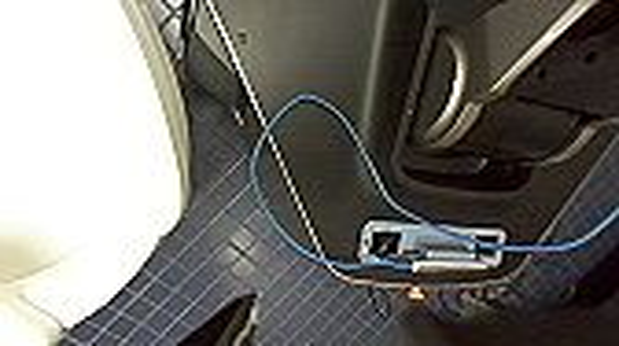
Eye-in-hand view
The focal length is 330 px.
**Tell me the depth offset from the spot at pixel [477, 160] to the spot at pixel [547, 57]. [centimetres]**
-22.2 cm

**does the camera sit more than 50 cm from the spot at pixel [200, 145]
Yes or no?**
Yes

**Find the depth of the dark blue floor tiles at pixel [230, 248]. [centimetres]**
72.5 cm

